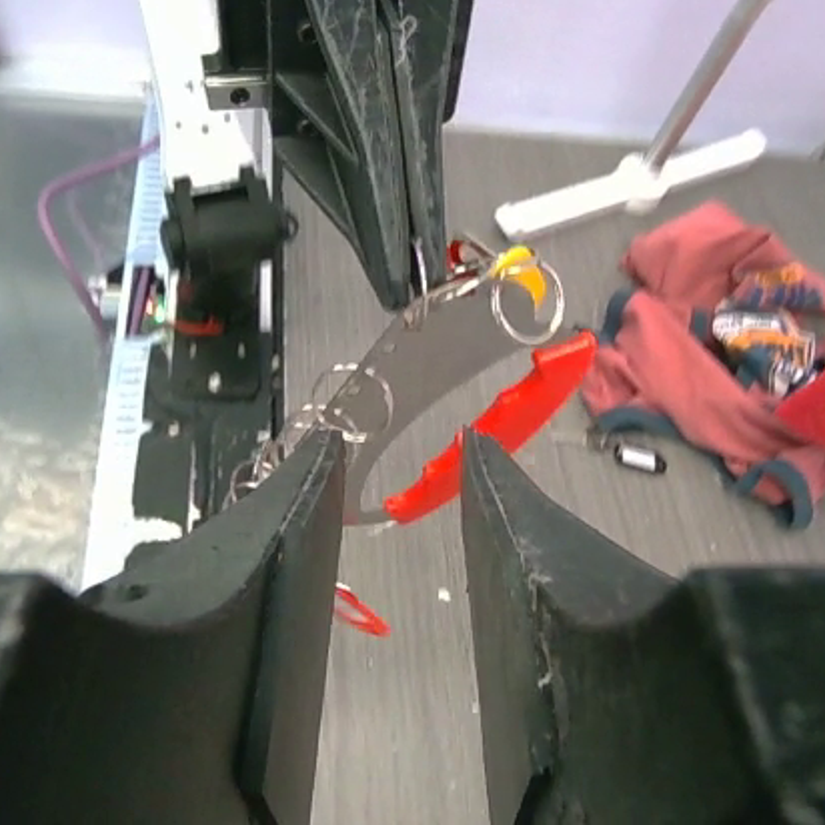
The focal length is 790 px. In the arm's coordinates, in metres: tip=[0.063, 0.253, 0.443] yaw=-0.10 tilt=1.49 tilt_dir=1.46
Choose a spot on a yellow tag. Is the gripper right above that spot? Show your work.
Yellow tag: at (513, 265)
Spot straight below the gripper: (284, 767)
Error right in the image ≈ 0.029 m
Error up in the image ≈ 0.059 m
Image right, in the arm's axes = (cos(yaw), sin(yaw)) = (cos(-0.10), sin(-0.10)) = (0.995, -0.100)
Image up, in the arm's axes = (-sin(yaw), cos(yaw)) = (0.100, 0.995)
Move = error right × image right + error up × image up = 0.029 × (0.995, -0.100) + 0.059 × (0.100, 0.995) = (0.035, 0.056) m
New position = tip + move = (0.063, 0.253) + (0.035, 0.056) = (0.098, 0.309) m
Length of the move = √(0.035² + 0.056²) = 0.066 m
Lined up (within 0.02 m)? 0.066 ≥ 0.02, so no
